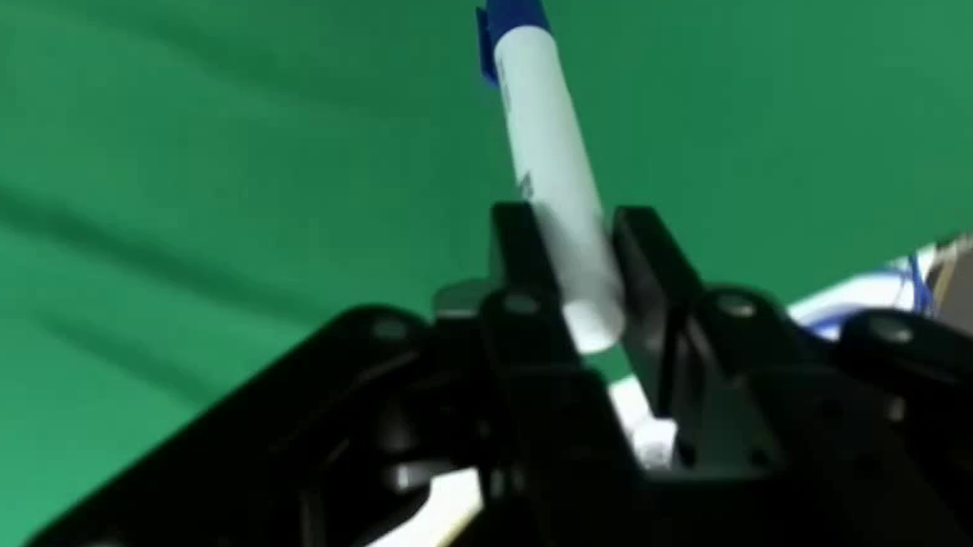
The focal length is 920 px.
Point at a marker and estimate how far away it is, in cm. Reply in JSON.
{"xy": [557, 190], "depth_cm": 17.1}
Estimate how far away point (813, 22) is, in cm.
44.7
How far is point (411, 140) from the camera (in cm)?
36.0
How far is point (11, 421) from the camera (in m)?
0.338
